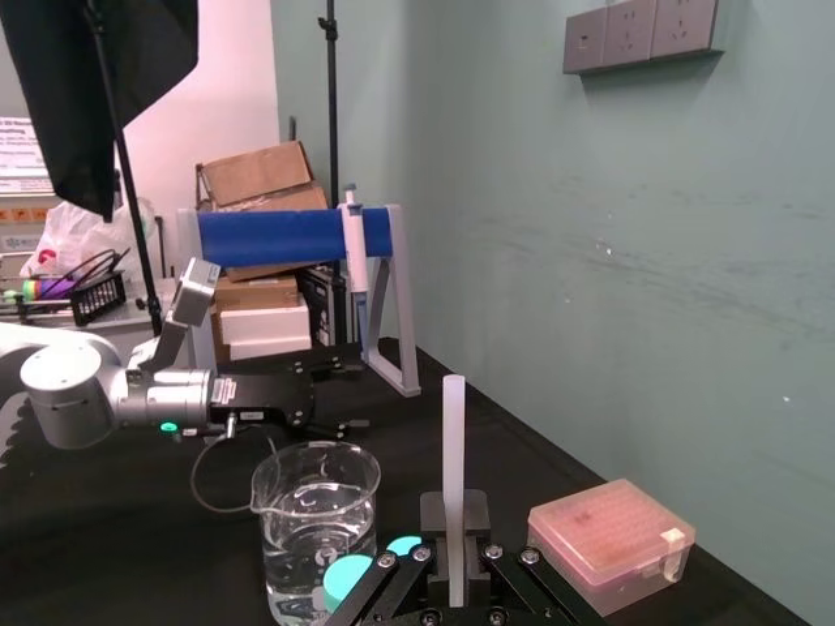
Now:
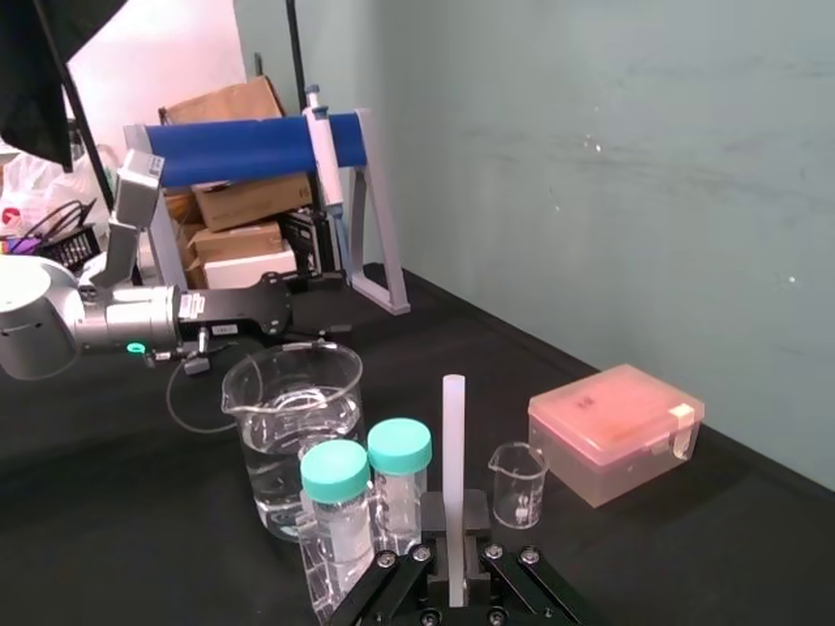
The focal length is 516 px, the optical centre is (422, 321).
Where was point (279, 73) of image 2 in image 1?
[311, 133]
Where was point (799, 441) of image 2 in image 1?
[792, 558]
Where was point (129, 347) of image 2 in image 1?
[163, 426]
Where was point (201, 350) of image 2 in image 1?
[229, 435]
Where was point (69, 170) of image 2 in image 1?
[109, 220]
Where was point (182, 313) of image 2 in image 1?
[214, 398]
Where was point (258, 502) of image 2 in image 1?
[269, 589]
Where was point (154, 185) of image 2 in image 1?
[210, 293]
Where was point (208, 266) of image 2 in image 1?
[223, 315]
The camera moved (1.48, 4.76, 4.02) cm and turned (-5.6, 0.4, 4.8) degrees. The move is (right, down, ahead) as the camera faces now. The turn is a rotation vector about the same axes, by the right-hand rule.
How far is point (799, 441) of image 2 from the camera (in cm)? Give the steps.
Match in image 1: (792, 558)
Lens distortion: small
Without the rotation = (792, 558) rotated by (5.6, -0.4, -4.8) degrees = (789, 469)
Shift in y = 469 - 441 = 28 px
Pixels from centre = 469 - 321 = 148 px
Depth = (focal length * move down - pixels from centre * move ahead) / shift = (516 * 4.76 - 148 * 4.02) / 28 = (2456.16 - 594.96) / 28 = 1861.2 / 28 = 66.5 cm
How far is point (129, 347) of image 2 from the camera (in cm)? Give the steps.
Match in image 1: (163, 426)
Lens distortion: small
Without the rotation = (163, 426) rotated by (5.6, -0.4, -4.8) degrees = (170, 396)
Shift in y = 396 - 347 = 49 px
Pixels from centre = 396 - 321 = 75 px
Depth = (focal length * move down - pixels from centre * move ahead) / shift = (516 * 4.76 - 75 * 4.02) / 49 = (2456.16 - 301.5) / 49 = 2154.66 / 49 = 44.0 cm
